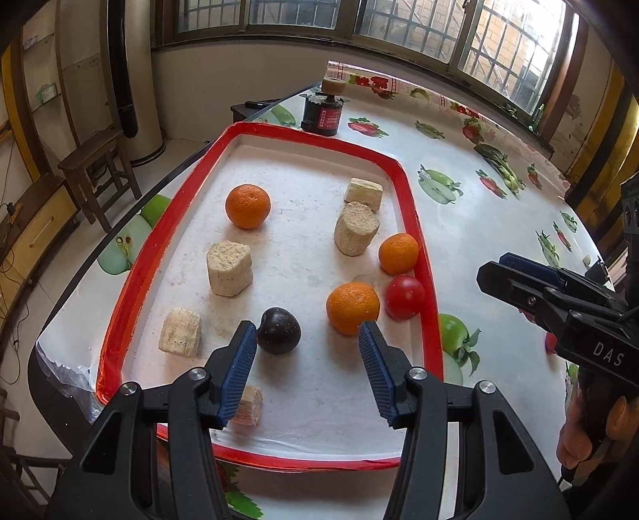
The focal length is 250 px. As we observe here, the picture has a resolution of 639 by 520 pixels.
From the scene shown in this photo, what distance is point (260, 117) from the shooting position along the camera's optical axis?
1.022 feet

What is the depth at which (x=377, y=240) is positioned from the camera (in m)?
0.220

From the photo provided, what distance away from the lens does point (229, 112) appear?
1.424m

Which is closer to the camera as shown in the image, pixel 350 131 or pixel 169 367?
pixel 169 367

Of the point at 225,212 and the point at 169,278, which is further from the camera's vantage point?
the point at 225,212

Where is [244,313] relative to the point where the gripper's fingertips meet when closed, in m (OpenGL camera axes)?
(-0.042, 0.001, -0.029)

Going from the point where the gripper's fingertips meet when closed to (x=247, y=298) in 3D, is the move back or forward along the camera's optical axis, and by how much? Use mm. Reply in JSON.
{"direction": "forward", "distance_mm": 36}

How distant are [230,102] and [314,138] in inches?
60.40

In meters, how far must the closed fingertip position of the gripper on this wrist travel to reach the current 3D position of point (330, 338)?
0.037

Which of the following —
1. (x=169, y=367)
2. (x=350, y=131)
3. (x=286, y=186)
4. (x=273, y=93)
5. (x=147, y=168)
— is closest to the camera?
(x=169, y=367)

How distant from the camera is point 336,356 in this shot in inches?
6.04

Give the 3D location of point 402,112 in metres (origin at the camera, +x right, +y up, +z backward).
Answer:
(0.232, 0.366, -0.488)

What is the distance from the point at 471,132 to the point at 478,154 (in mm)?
97

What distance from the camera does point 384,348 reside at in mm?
92

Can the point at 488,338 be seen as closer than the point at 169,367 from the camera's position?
No

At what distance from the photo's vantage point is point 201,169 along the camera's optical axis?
0.201m

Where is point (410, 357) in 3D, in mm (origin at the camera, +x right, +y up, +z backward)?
(76, -70, -160)

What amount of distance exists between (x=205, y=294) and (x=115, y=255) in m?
0.089

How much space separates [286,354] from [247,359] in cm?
5.3

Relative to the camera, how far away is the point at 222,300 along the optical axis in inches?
6.36

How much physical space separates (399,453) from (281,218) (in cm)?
20.8

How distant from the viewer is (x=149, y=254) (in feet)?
0.478

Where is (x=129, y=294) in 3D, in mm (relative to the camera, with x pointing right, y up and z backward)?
(-112, -20, -126)

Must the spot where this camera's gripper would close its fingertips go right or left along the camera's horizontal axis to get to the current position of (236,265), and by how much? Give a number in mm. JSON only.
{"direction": "left", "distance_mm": 43}

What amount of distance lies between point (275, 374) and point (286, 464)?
0.059m

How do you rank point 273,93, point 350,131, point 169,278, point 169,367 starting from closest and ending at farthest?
point 169,367 → point 169,278 → point 350,131 → point 273,93

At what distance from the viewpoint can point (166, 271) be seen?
16.5 cm
